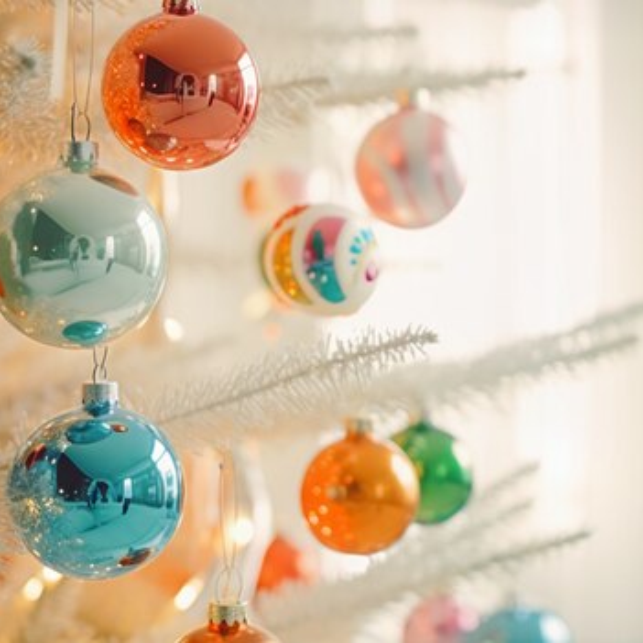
The picture puts the christmas ornament at <74, 253> at a depth of 75 centimeters.
